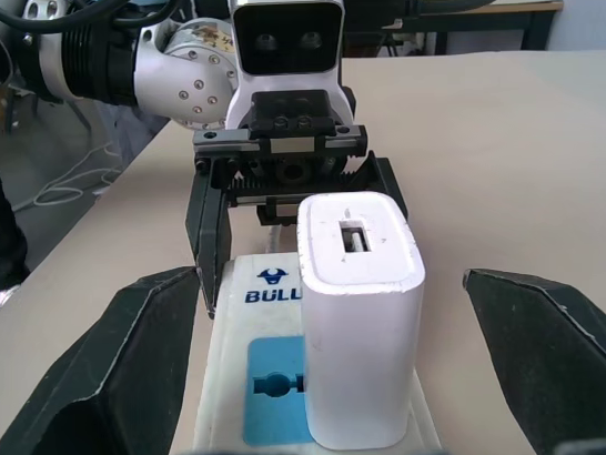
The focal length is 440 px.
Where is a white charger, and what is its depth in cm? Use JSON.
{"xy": [363, 272], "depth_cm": 9.5}
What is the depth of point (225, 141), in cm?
19.1
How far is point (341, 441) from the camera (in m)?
0.10
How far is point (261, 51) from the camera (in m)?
0.18
